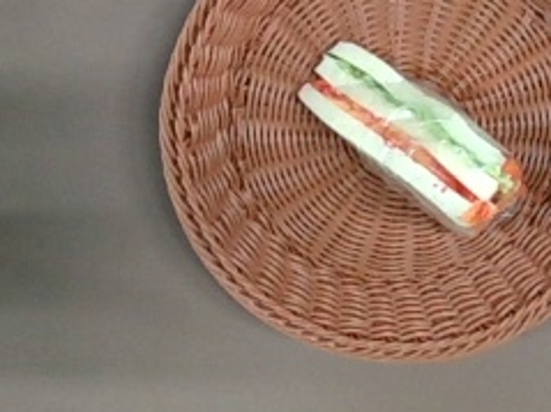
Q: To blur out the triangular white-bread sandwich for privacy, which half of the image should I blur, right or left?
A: right
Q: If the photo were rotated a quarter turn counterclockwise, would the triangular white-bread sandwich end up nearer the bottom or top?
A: top
